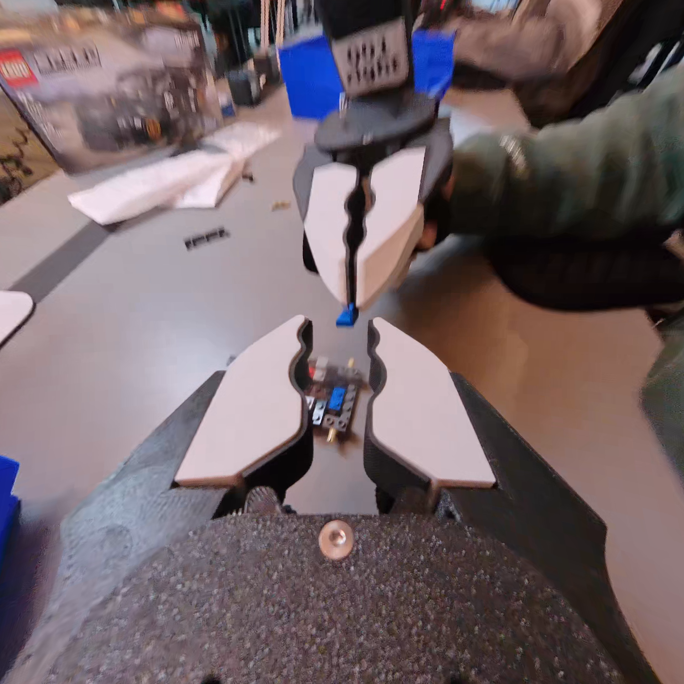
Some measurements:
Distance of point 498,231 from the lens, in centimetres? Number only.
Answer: 28.3
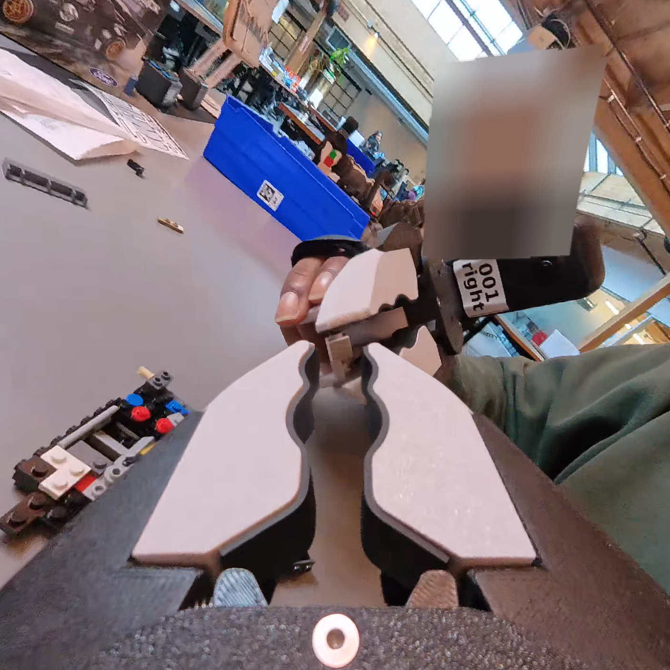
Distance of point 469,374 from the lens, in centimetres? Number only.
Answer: 40.0
